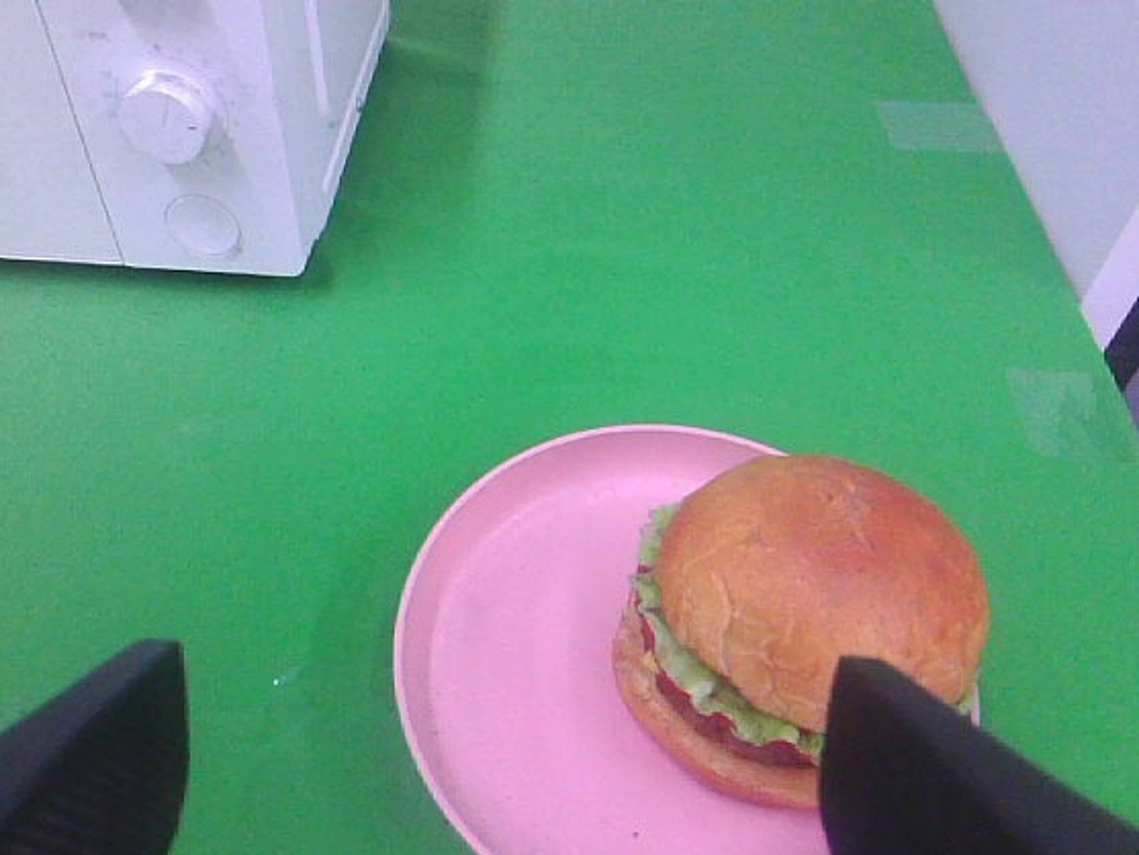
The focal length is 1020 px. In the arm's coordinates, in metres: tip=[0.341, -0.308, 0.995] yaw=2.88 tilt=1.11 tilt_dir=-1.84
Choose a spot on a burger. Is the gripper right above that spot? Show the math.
Burger: pixel (814, 594)
Spot straight below the gripper: below the image
Gap right in the image ≈ 0.100 m
Gap up in the image ≈ 0.123 m
Image right, in the arm's axes = (cos(yaw), sin(yaw)) = (cos(2.88), sin(2.88)) = (-0.966, 0.259)
Image up, in the arm's axes = (-sin(yaw), cos(yaw)) = (-0.259, -0.966)
Move = gap right · image right + gap up · image up = 0.100 · (-0.966, 0.259) + 0.123 · (-0.259, -0.966) = (-0.128, -0.093) m
Goal = tip + move = (0.341, -0.308) + (-0.128, -0.093) = (0.213, -0.401) m
Distance to move = √((-0.128)² + (-0.093)²) = 0.158 m
Lined up (within 0.02 m)? 0.158 ≥ 0.02, so no
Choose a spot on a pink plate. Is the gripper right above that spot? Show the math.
Pink plate: pixel (518, 694)
Spot straight below the gripper: below the image
Gap right in the image ≈ 0.012 m
Gap up in the image ≈ 0.138 m
Image right, in the arm's axes = (cos(yaw), sin(yaw)) = (cos(2.88), sin(2.88)) = (-0.966, 0.259)
Image up, in the arm's axes = (-sin(yaw), cos(yaw)) = (-0.259, -0.966)
Move = gap right · image right + gap up · image up = 0.012 · (-0.966, 0.259) + 0.138 · (-0.259, -0.966) = (-0.047, -0.130) m
Goal = tip + move = (0.341, -0.308) + (-0.047, -0.130) = (0.294, -0.438) m
Distance to move = √((-0.047)² + (-0.130)²) = 0.138 m
Lined up (within 0.02 m)? 0.138 ≥ 0.02, so no
